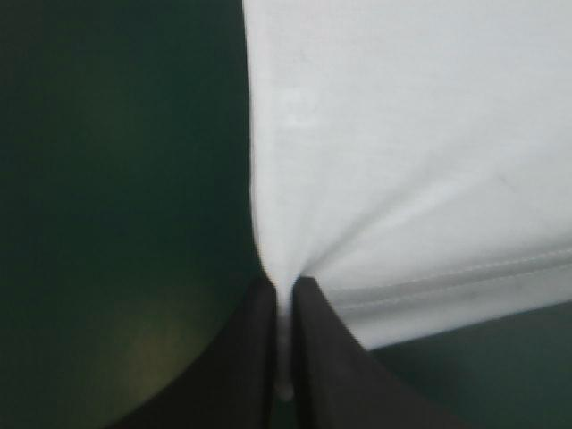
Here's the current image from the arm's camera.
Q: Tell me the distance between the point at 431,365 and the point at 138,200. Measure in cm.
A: Approximately 14.6 cm
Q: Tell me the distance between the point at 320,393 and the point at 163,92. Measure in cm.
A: Approximately 18.7 cm
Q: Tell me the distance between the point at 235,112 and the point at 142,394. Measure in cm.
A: Approximately 13.2 cm
